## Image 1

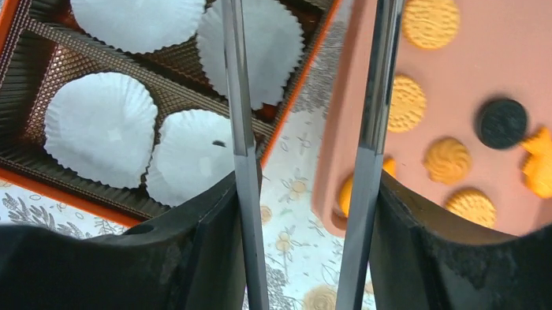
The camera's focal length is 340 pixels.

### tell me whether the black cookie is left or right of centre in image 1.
right

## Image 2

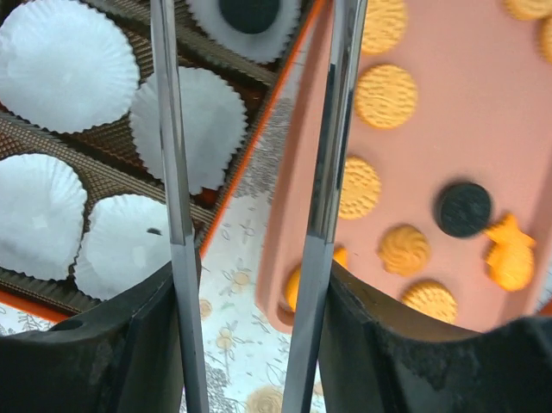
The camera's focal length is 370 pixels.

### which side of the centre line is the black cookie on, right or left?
right

